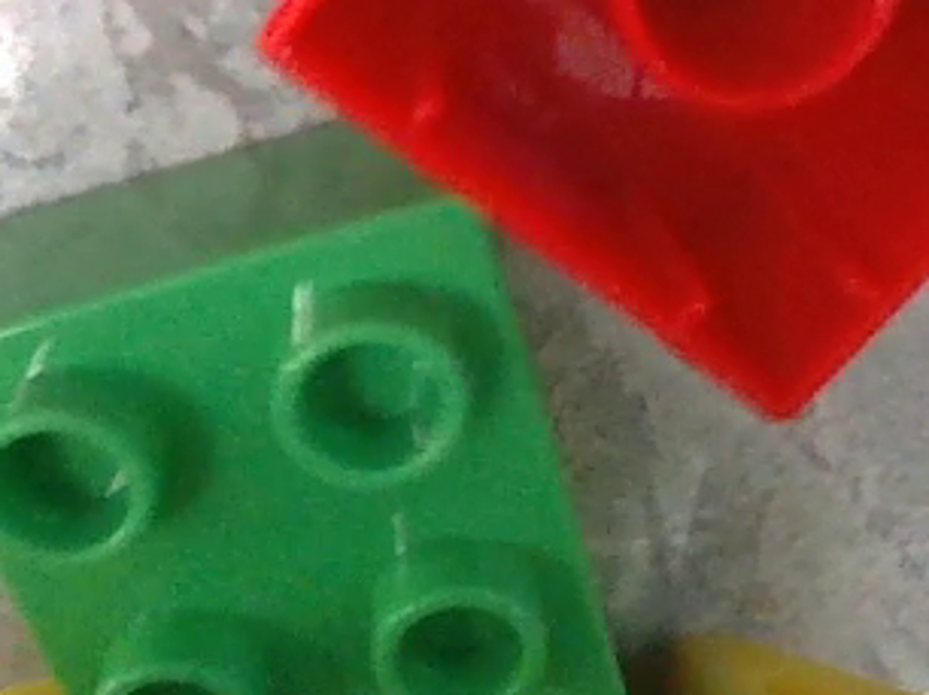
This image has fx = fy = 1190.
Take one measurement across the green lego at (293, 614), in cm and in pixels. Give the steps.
Real span ~ 3.2 cm
Edges: (63, 679), (577, 534)
Span in the image = sqrt((577 - 63)**2 + (679 - 534)**2) = 534 px
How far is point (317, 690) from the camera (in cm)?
7.1
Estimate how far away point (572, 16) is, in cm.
6.6
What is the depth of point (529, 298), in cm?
8.1
